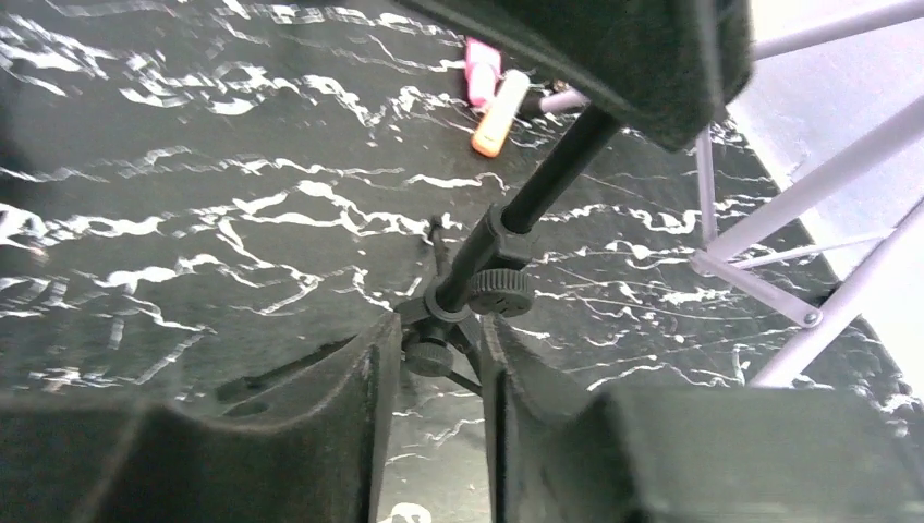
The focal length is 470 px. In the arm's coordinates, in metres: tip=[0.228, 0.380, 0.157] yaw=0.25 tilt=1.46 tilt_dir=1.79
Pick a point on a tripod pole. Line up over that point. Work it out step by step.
Tripod pole: pixel (595, 128)
Spot straight below the gripper: (365, 432)
Error right in the picture ≈ 0.018 m
Error up in the picture ≈ 0.020 m
Picture right, in the arm's axes = (cos(yaw), sin(yaw)) = (cos(0.25), sin(0.25)) = (0.969, 0.247)
Picture up, in the arm's axes = (-sin(yaw), cos(yaw)) = (-0.247, 0.969)
Move = error right · picture right + error up · picture up = 0.018 · (0.969, 0.247) + 0.020 · (-0.247, 0.969) = (0.013, 0.024) m
New position = tip + move = (0.228, 0.380) + (0.013, 0.024) = (0.241, 0.404) m
Length of the move = √(0.013² + 0.024²) = 0.027 m
Lined up before moving (within 0.02 m)? 0.027 ≥ 0.02, so no
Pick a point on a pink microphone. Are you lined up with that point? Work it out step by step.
Pink microphone: pixel (486, 86)
Spot straight below the gripper: (365, 432)
Error right in the picture ≈ 0.071 m
Error up in the picture ≈ 0.294 m
Picture right, in the arm's axes = (cos(yaw), sin(yaw)) = (cos(0.25), sin(0.25)) = (0.969, 0.247)
Picture up, in the arm's axes = (-sin(yaw), cos(yaw)) = (-0.247, 0.969)
Move = error right · picture right + error up · picture up = 0.071 · (0.969, 0.247) + 0.294 · (-0.247, 0.969) = (-0.004, 0.302) m
New position = tip + move = (0.228, 0.380) + (-0.004, 0.302) = (0.224, 0.682) m
Length of the move = √((-0.004)² + 0.302²) = 0.302 m
Lined up (within 0.02 m)? 0.302 ≥ 0.02, so no
